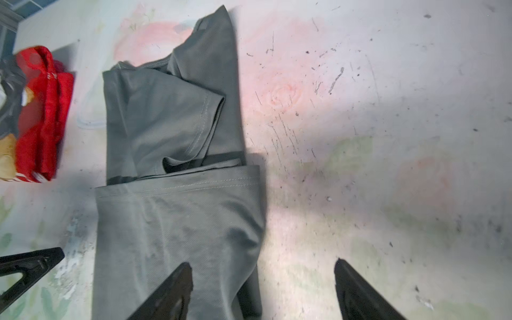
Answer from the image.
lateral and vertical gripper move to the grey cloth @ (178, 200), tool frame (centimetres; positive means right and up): (-9, -4)
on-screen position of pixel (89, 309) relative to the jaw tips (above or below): below
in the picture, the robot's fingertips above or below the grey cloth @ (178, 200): below
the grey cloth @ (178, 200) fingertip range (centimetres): 14
